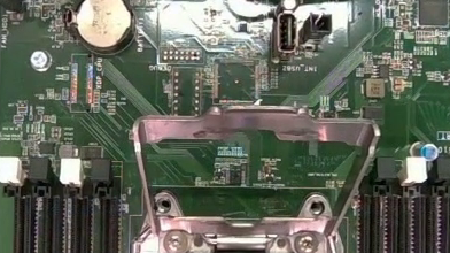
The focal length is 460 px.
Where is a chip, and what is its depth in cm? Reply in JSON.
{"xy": [432, 5], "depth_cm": 17.2}
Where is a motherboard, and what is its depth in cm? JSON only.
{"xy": [421, 170], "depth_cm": 15.1}
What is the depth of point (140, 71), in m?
0.169
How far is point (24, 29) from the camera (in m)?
0.169
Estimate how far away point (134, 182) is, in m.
0.168
